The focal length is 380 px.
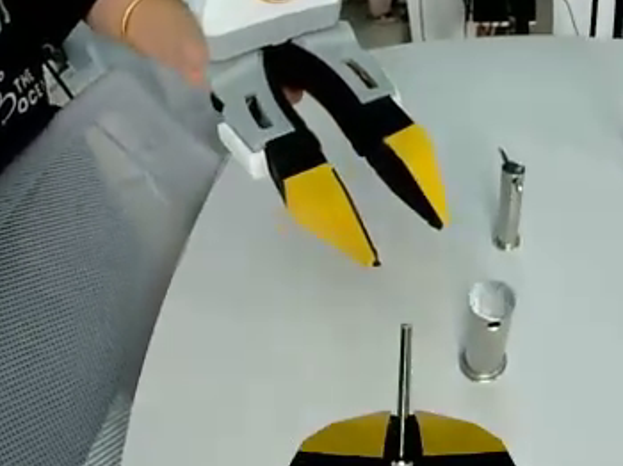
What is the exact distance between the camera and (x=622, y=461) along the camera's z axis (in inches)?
4.31

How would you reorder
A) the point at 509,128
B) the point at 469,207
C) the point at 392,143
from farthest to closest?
the point at 509,128, the point at 469,207, the point at 392,143

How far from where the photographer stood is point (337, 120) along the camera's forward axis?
0.633ft

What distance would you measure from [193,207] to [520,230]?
30.7cm

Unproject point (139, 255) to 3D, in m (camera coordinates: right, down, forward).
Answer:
(-0.163, 0.019, 0.330)

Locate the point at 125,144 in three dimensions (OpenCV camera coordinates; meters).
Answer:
(-0.188, -0.087, 0.337)

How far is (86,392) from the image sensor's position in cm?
25.9

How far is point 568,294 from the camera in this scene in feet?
0.60

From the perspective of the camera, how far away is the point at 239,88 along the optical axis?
17.5 centimetres

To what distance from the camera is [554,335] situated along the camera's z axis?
0.17 metres

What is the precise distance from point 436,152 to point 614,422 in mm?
255

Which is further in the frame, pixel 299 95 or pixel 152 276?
pixel 152 276

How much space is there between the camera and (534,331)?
0.18 metres

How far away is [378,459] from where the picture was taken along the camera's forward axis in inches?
2.97

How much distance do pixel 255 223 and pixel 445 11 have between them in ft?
5.81

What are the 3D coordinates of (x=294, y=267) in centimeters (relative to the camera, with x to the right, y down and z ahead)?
(-1.2, 2.4, 26.6)

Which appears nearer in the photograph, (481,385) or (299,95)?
(481,385)

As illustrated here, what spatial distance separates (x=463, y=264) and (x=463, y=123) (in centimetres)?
17.3

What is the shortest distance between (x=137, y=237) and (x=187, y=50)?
0.18 meters

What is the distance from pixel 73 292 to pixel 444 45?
560mm

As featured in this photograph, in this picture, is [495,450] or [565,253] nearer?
[495,450]

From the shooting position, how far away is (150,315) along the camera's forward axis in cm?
32.8

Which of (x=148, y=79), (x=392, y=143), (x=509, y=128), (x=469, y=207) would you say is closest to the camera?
(x=392, y=143)
